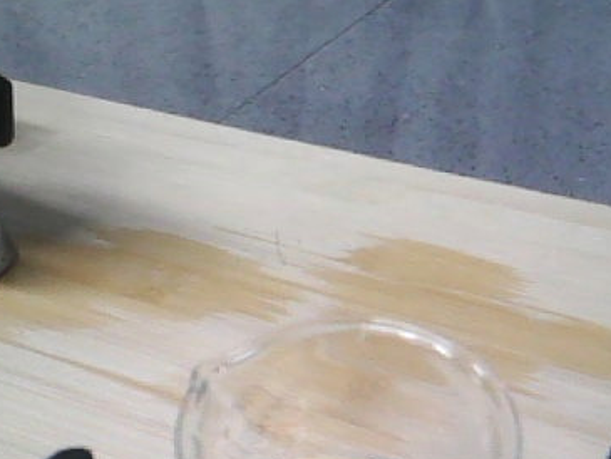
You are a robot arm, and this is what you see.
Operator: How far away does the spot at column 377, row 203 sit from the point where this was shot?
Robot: 288 mm
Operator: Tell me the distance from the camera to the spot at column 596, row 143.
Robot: 370 mm
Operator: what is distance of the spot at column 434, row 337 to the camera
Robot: 221 mm
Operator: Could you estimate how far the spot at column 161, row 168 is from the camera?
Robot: 313 mm
